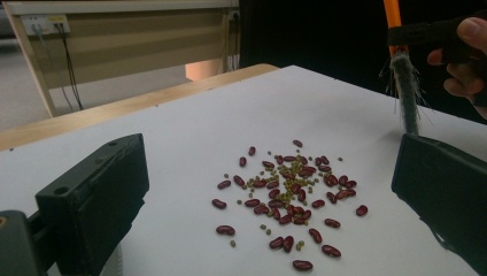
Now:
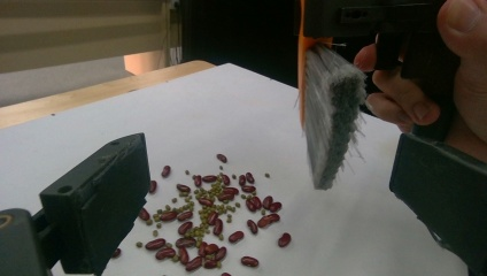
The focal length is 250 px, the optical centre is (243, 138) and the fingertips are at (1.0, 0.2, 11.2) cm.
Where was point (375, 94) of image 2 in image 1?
[449, 79]
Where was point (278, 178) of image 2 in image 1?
[351, 162]
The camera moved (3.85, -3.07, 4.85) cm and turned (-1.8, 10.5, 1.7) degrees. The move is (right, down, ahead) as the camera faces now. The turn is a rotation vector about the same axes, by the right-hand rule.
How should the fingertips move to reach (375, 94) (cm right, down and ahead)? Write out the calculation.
Same point in image 1: (449, 79)
Lens distortion: small
With the camera's turn undone = (449, 79) rotated by (1.8, -10.5, -1.7) degrees = (381, 73)
Parallax in y = 73 - 94 = -21 px
Pixels from centre = 73 - 138 = -65 px
Depth = (focal length * move down - pixels from centre * move ahead) / parallax = (250 * (-3.07) - (-65) * 4.85) / (-21) = (-767.5 - (-315.25)) / (-21) = -452.25 / (-21) = 21.5 cm
Right of the camera = (x - centre x) * depth / focal length = (375 - 243) * 21.5 / 250 = 11.4 cm
Down from the camera = (y - centre y) * depth / focal length = (94 - 138) * 21.5 / 250 = -3.8 cm
Offset = (right, down, depth) - fingertips = (11.4, -3.8, 21.5) - (1.0, 0.2, 11.2) = (10.4, -4.0, 10.3) cm
Would closing now pinch that exact spot? no
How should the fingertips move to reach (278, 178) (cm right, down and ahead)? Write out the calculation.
Same point in image 1: (351, 162)
Lens distortion: small
With the camera's turn undone = (351, 162) rotated by (1.8, -10.5, -1.7) degrees = (300, 151)
Parallax in y = 151 - 178 = -27 px
Pixels from centre = 151 - 138 = 13 px
Depth = (focal length * move down - pixels from centre * move ahead) / parallax = (250 * (-3.07) - 13 * 4.85) / (-27) = (-767.5 - 63.05) / (-27) = -830.55 / (-27) = 30.8 cm
Right of the camera = (x - centre x) * depth / focal length = (278 - 243) * 30.8 / 250 = 4.3 cm
Down from the camera = (y - centre y) * depth / focal length = (178 - 138) * 30.8 / 250 = 4.9 cm
Offset = (right, down, depth) - fingertips = (4.3, 4.9, 30.8) - (1.0, 0.2, 11.2) = (3.3, 4.7, 19.6) cm
Would closing now pinch that exact spot? no
